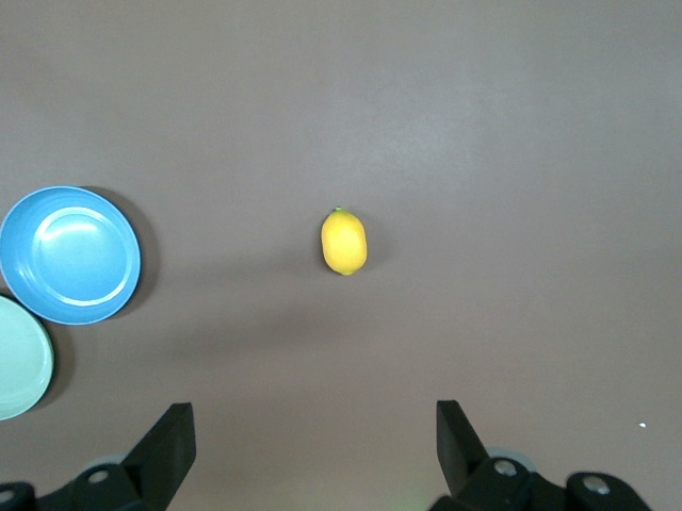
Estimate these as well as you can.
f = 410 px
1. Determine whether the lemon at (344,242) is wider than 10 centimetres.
No
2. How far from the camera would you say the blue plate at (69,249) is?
~59.6 centimetres
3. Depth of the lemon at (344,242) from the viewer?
~54.4 centimetres
